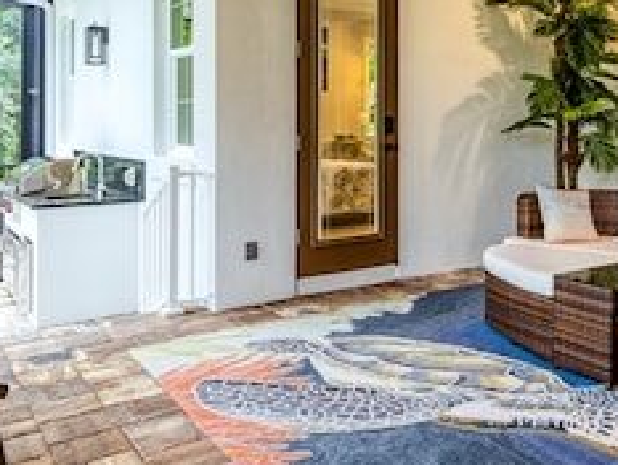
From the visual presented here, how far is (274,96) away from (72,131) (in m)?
4.20

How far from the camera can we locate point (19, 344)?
4.43 meters

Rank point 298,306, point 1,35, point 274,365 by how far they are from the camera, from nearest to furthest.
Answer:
point 274,365 < point 298,306 < point 1,35

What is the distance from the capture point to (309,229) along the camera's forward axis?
507cm

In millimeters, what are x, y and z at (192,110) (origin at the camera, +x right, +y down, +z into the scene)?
(-754, -862, 5336)

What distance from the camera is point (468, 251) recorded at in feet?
18.7

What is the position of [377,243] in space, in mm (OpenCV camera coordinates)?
(512, 59, 5318)

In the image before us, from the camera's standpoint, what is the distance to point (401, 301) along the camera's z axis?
15.7 ft

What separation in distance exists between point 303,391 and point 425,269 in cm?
231

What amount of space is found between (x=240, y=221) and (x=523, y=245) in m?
1.75

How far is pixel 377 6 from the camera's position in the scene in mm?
5110

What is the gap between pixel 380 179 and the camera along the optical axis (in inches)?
208

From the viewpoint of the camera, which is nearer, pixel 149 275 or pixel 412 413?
pixel 412 413

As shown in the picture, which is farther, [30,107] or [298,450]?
[30,107]

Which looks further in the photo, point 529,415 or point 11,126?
point 11,126

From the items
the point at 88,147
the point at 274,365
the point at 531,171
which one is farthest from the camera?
the point at 88,147

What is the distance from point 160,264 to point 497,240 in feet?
8.26

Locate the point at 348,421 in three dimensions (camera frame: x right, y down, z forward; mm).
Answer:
(185, 711, 3071)

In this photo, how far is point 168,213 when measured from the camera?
4.89 metres

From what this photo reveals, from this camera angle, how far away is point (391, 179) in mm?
5294

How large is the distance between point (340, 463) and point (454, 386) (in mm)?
783

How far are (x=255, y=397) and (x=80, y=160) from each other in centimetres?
295

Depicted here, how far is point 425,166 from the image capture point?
544cm
